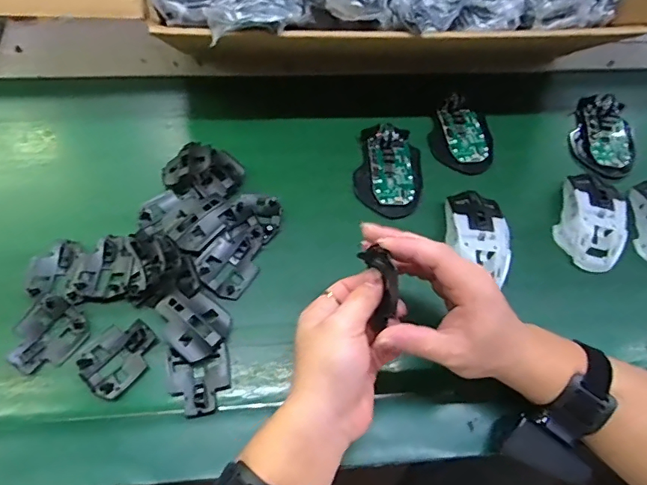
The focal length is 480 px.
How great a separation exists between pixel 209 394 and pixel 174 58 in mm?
418

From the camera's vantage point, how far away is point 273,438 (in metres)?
0.316

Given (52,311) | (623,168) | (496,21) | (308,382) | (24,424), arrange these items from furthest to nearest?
(623,168) → (496,21) → (52,311) → (24,424) → (308,382)

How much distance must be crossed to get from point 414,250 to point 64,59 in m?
0.512

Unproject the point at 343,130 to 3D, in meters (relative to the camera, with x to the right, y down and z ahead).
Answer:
(0.024, -0.135, 0.577)

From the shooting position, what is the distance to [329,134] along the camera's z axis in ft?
1.886

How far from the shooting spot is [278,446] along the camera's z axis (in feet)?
1.029

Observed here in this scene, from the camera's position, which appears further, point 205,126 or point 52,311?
point 205,126

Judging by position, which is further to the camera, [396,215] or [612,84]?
[612,84]

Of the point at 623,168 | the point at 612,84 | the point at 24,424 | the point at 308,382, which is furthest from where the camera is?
the point at 612,84

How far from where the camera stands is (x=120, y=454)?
1.274 ft

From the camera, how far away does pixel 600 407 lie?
0.357 meters

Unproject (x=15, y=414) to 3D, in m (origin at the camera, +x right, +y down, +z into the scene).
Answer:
(-0.254, 0.142, 0.394)

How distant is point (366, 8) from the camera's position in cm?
45.7

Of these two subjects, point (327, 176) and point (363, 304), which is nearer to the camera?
point (363, 304)

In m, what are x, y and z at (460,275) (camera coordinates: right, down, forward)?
(0.099, 0.024, 0.346)

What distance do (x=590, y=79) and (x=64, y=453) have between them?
2.371ft

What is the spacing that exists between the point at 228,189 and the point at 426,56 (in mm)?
265

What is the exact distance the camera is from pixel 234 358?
42.7cm

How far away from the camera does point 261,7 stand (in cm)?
42.3

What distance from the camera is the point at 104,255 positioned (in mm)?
462

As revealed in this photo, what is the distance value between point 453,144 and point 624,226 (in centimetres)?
19.5

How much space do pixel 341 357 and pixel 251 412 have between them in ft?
0.413
